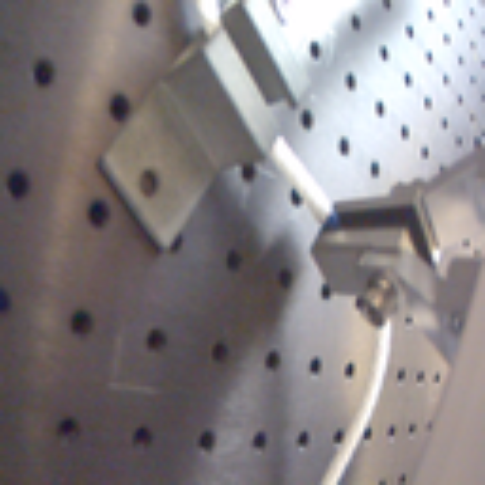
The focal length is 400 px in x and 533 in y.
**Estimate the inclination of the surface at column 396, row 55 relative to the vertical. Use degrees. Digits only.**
90

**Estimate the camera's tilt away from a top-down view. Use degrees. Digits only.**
36

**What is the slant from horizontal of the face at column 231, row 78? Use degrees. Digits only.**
1

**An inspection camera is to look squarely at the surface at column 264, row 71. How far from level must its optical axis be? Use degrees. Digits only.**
2

